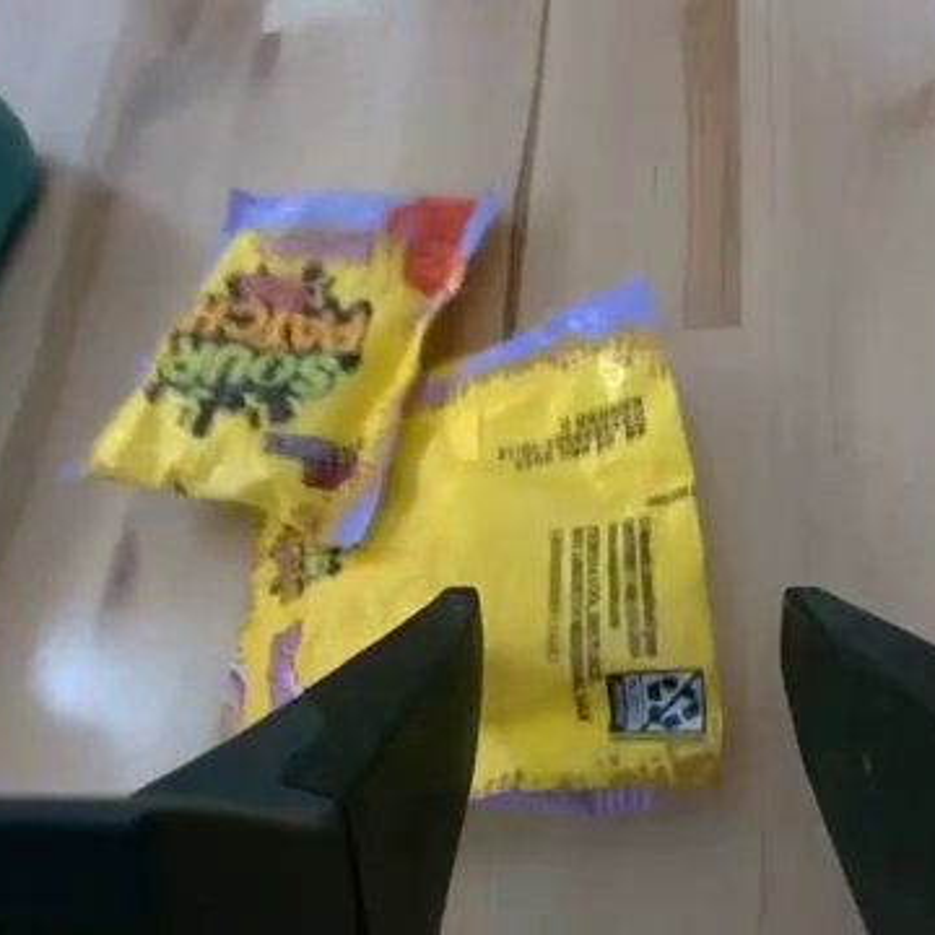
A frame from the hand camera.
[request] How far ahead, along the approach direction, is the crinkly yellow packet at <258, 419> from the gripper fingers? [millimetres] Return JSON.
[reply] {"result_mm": 44}
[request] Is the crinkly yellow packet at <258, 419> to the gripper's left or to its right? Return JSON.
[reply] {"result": "left"}
